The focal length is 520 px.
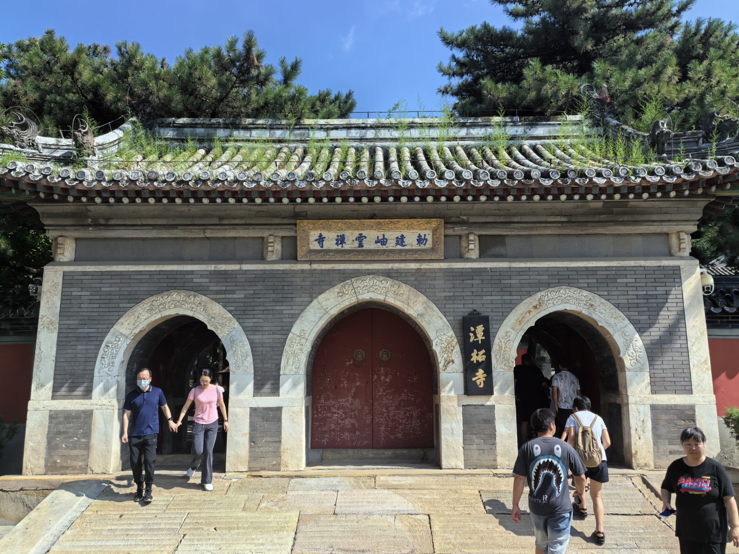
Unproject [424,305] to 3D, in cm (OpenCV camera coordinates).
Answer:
(75, 40, 709)

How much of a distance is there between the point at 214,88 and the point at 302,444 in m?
8.19

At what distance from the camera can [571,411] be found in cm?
704

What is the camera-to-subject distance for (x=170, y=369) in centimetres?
882

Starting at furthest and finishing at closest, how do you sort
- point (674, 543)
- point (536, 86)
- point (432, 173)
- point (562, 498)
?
1. point (536, 86)
2. point (432, 173)
3. point (674, 543)
4. point (562, 498)

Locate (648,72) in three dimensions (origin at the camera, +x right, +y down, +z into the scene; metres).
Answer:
(5.91, -4.33, 11.01)

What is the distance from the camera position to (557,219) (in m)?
7.17

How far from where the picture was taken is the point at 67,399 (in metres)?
6.85

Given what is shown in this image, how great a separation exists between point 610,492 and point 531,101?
30.1ft

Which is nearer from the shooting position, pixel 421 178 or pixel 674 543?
pixel 674 543

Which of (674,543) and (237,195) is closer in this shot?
(674,543)

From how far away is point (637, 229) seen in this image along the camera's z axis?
719cm

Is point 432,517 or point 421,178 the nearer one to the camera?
point 432,517

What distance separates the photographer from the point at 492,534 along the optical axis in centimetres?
524

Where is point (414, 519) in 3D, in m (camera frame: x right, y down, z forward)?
(0.48, 2.58, 5.52)

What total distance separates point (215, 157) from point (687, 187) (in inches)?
273

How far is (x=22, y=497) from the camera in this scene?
6445mm

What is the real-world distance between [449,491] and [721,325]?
16.5 ft

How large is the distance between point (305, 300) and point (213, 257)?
1463mm

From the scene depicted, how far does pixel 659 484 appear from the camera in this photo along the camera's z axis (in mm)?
6191

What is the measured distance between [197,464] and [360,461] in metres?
2.37

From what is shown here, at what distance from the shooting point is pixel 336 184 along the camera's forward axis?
6.36 m

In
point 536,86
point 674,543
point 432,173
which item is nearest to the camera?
point 674,543
